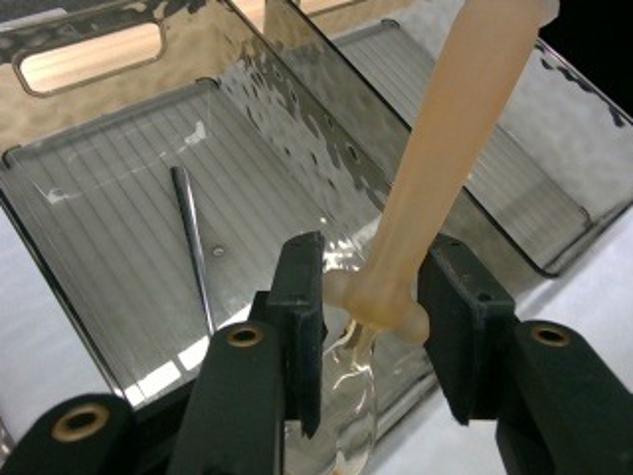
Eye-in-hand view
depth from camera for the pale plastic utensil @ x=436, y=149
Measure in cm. about 7.8 cm
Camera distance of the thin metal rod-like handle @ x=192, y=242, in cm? about 26.3 cm
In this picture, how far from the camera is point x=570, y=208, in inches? about 13.0 in
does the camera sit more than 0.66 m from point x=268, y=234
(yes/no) no
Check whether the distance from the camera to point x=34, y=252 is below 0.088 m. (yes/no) no
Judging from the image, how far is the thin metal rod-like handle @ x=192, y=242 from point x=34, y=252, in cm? about 9.9 cm
